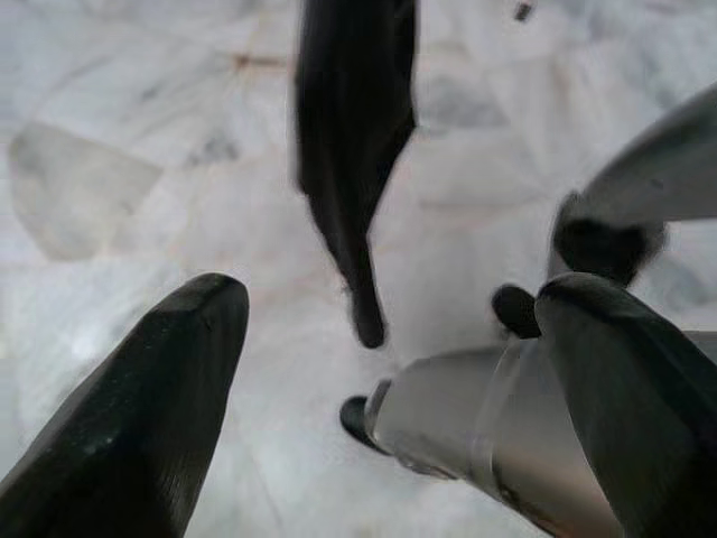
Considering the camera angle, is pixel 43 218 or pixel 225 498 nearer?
pixel 225 498

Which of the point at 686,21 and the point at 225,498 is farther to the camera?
the point at 686,21

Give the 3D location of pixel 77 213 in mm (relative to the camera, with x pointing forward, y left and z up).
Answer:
(853, 532, 112)

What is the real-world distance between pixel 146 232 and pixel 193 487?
0.853 metres

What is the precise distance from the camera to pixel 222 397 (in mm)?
85

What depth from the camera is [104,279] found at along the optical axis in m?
0.808

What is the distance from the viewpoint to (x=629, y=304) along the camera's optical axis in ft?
0.259

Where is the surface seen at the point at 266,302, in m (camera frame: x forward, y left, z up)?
(0.784, 0.164, -0.050)

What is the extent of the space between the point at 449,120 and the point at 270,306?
0.508 m

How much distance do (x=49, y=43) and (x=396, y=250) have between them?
0.862 m

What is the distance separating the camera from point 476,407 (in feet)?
0.753

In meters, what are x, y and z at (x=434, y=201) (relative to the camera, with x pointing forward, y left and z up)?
(0.862, -0.135, 0.135)

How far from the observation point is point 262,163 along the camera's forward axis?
88.0 cm

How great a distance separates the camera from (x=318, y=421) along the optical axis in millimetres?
712

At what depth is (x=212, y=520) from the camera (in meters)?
0.669

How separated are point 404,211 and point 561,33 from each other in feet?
1.817

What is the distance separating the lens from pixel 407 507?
67.0 cm

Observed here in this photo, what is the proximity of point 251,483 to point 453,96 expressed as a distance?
0.797 metres

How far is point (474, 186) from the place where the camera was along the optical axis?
871mm

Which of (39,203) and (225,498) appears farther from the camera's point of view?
(39,203)
